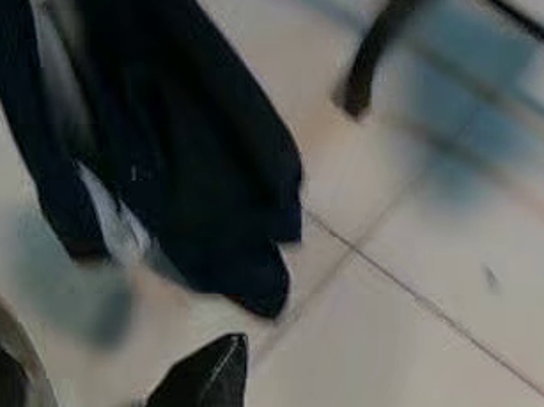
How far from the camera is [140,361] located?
2.308 feet

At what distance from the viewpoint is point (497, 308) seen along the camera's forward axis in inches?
28.21

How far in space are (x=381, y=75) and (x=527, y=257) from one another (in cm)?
27.4

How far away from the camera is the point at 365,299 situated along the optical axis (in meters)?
0.74

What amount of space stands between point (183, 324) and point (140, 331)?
42 mm

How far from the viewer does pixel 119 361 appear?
705mm

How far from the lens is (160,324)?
2.360 ft

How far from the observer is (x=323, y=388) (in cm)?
68.8

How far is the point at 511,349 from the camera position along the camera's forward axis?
697 millimetres

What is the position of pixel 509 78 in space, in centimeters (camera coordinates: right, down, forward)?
(28.2, -14.8, 82.3)

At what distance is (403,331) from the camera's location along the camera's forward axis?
71.7cm

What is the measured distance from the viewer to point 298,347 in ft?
2.34

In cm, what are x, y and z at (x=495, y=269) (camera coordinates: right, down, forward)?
(24.1, 7.1, 73.5)

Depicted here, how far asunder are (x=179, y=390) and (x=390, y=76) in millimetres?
782

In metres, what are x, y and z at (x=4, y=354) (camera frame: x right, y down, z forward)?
(-0.150, 0.087, 0.416)

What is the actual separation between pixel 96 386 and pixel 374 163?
0.38m
